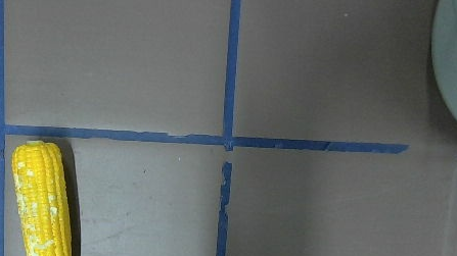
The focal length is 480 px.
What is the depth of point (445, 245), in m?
0.497
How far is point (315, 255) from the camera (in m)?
0.503
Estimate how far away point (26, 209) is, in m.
0.465
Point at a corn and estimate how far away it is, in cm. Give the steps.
Position in the image: (37, 164)
Edges: (23, 231), (70, 225)
Apparent span = √((70 − 23)² + (231 − 225)²) = 47 px
Actual span ≈ 4.5 cm
Depth = focal length × actual span / apparent span = 480 × 4.5 / 47 = 46.0 cm
